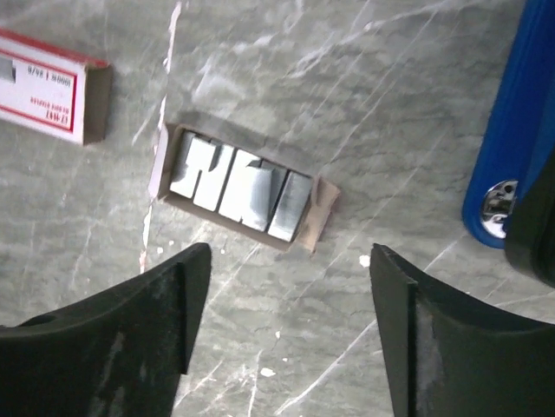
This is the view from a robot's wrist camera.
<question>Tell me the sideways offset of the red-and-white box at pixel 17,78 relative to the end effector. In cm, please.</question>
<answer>12.5 left</answer>
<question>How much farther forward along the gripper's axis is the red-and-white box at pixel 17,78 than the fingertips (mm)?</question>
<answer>71</answer>
